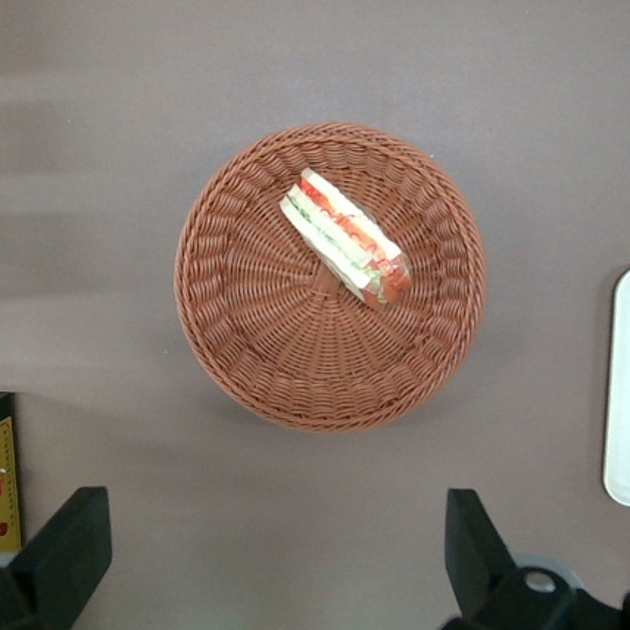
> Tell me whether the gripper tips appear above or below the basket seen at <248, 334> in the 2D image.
below
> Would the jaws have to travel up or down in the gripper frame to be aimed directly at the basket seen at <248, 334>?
down
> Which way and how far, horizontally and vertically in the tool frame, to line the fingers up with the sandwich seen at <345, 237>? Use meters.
right by 0.031 m / up by 0.062 m
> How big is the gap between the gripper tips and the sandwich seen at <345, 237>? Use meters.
approximately 0.338 m
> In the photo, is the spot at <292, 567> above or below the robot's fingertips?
below
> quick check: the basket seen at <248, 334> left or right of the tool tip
left
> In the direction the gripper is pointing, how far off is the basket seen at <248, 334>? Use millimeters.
approximately 429 mm
